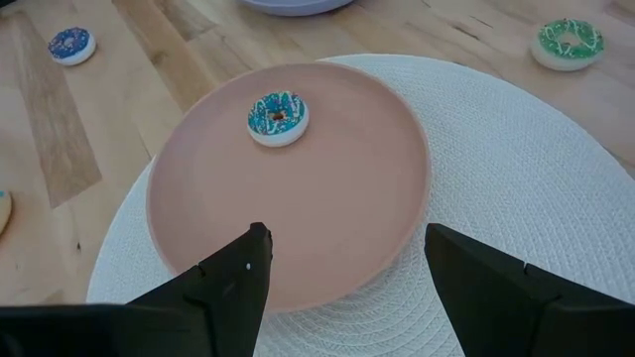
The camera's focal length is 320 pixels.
Question: Please estimate how far the mini blue donut at pixel 278,116 lies from pixel 606,261. I need it in millimeters.
Answer: 229mm

Question: camera-to-mini blue donut at pixel 278,116 minus camera-to-white mat at pixel 537,199 (millimeters)?
Answer: 40mm

Question: Say the depth of the pink plate at pixel 327,199. I need it in millimeters.
Answer: 225mm

Question: Need to know if pixel 606,261 is further from the camera than pixel 516,93.
Answer: Nope

Question: Which is nearer to us in this shot, pixel 360,170 or pixel 148,97?
Answer: Pixel 360,170

Question: More than 200mm between the camera and pixel 55,138?
Answer: Yep

Question: Guess how far pixel 126,50 is from the lens. I need it in millimeters.
Answer: 359mm

Question: If I'm looking through this camera, how far away is pixel 242,66 (millimeters)?
Answer: 316mm

